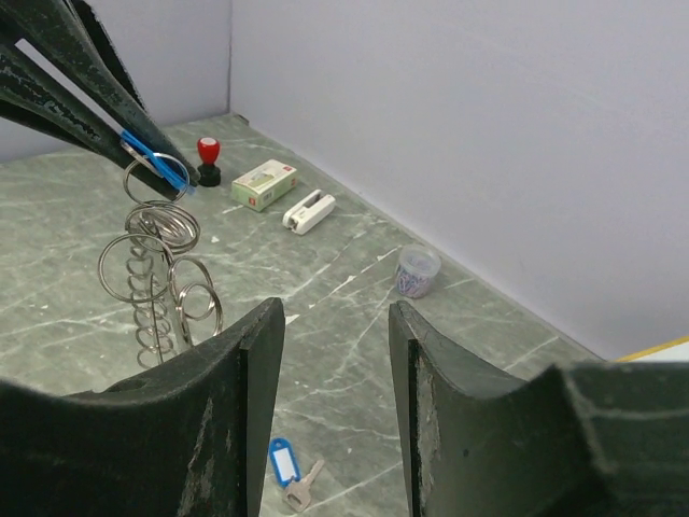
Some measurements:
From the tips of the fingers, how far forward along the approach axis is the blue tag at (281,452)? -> Around 0.03 metres.
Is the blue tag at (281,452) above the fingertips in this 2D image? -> No.
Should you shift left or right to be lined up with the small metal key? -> Left.
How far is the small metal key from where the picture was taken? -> Around 0.39 metres.
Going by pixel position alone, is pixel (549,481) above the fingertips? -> No.
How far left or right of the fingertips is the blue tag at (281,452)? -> Left: 0.07 metres.
